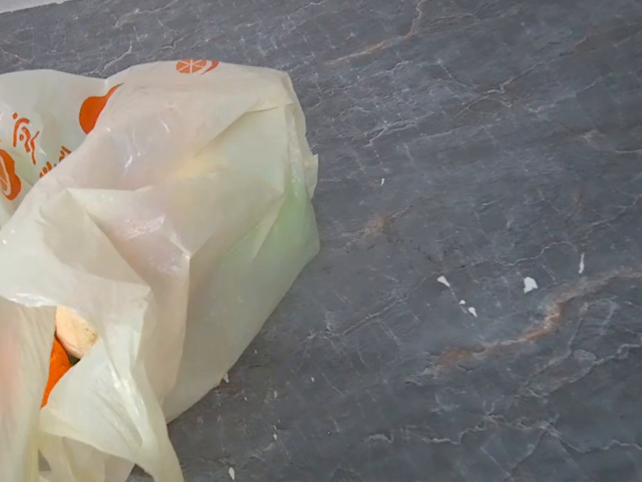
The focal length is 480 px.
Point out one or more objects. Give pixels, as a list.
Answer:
- crinkly cream-yellow plastic bag [139,224]

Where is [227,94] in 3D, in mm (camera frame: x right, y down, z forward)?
(-53, -75, 271)

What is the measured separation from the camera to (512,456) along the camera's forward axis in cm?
29.5

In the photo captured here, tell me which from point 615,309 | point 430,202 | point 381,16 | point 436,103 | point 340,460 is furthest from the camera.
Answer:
point 381,16

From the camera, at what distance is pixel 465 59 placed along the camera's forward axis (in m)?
0.472

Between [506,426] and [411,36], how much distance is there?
0.324 meters

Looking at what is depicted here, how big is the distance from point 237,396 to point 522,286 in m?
0.190

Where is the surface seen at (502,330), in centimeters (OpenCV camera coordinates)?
(10.2, 5.3, 33.6)

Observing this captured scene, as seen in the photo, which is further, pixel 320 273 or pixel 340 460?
pixel 320 273

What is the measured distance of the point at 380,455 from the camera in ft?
0.942

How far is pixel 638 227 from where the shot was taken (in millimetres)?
382

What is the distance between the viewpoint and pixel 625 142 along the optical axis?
16.58 inches

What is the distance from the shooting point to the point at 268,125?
0.919 feet

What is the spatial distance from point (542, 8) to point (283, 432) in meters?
0.406

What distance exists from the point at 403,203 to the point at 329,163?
2.51 inches

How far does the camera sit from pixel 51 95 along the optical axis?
12.82 inches

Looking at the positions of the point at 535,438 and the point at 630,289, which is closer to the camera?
the point at 535,438

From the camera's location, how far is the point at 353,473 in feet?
0.919
